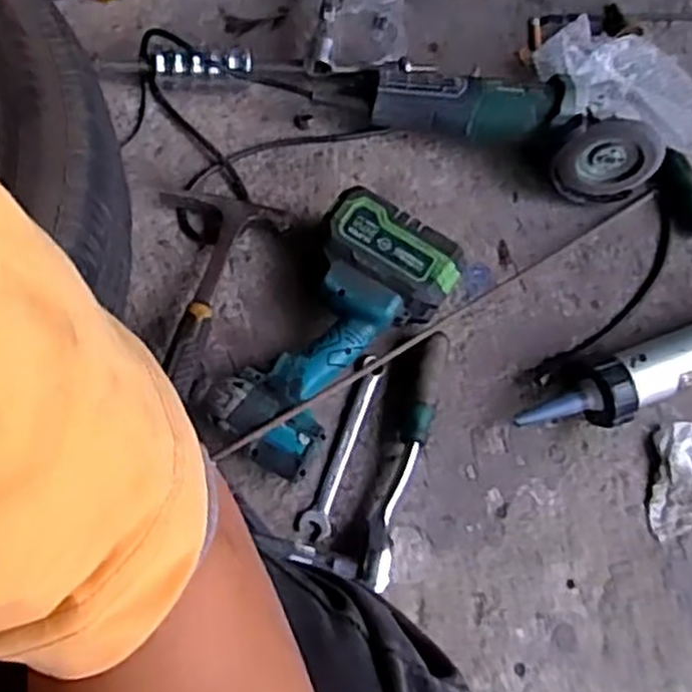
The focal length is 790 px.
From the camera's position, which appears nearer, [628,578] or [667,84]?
[628,578]

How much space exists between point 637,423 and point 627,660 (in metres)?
0.210

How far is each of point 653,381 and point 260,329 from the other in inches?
14.10

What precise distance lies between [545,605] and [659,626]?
99 mm

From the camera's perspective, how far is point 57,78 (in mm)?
590

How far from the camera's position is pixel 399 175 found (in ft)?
2.739

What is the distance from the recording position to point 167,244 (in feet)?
2.560

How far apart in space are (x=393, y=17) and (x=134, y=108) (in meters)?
0.303

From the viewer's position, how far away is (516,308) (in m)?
0.810

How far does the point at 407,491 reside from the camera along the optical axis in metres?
0.737

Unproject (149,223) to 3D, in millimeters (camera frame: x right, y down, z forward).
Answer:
(-203, -125, 783)

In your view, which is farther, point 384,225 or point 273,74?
point 273,74

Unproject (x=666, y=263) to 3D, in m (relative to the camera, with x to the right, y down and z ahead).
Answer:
(0.311, -0.082, 0.843)

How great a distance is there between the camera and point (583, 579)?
731 mm

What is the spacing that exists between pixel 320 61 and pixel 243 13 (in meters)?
0.137

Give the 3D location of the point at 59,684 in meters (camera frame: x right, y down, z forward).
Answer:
(-0.073, 0.086, 0.192)

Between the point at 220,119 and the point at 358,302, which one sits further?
the point at 220,119

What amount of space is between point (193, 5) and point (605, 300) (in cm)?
54.8

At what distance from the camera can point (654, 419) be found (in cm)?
78.8

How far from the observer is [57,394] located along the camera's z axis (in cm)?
15.7

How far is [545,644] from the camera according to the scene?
709mm
